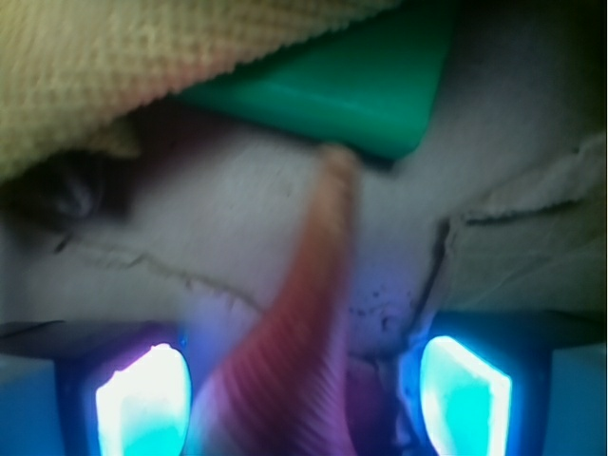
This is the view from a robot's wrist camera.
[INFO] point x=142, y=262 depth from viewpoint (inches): 2.6
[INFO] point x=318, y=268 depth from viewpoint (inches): 2.5
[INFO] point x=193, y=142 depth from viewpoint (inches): 2.6
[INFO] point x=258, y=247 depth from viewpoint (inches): 2.6
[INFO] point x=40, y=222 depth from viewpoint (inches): 2.7
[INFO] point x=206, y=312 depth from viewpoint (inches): 2.6
